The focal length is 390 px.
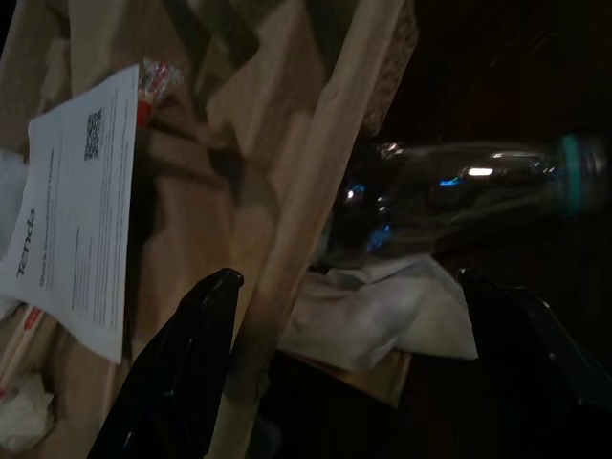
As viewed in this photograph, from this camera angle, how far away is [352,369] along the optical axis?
15.9cm

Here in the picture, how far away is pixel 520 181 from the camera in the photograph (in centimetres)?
14.4

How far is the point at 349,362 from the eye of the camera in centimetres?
15.8

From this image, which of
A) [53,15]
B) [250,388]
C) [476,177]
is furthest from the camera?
[53,15]

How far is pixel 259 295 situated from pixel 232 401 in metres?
0.029

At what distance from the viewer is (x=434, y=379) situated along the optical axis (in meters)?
0.156

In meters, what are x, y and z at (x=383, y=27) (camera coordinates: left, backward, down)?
(-0.019, -0.101, -0.052)

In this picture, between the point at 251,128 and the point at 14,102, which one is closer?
the point at 251,128

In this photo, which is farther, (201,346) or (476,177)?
(476,177)

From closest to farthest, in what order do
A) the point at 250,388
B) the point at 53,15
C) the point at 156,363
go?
1. the point at 156,363
2. the point at 250,388
3. the point at 53,15

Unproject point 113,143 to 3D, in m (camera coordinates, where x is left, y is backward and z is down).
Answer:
(0.067, -0.132, -0.029)

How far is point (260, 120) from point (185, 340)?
8.8cm

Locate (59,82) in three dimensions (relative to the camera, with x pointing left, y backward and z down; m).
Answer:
(0.138, -0.213, -0.080)

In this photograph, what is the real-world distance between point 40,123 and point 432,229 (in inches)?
7.42

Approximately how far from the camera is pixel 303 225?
0.106 m

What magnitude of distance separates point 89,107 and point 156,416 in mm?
126

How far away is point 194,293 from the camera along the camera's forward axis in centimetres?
8.9

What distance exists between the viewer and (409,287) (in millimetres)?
155

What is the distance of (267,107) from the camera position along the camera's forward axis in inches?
5.44

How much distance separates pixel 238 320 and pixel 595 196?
0.427 feet

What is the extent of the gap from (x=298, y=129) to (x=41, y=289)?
0.133 metres

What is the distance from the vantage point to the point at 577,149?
0.450 ft

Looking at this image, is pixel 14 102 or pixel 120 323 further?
pixel 14 102
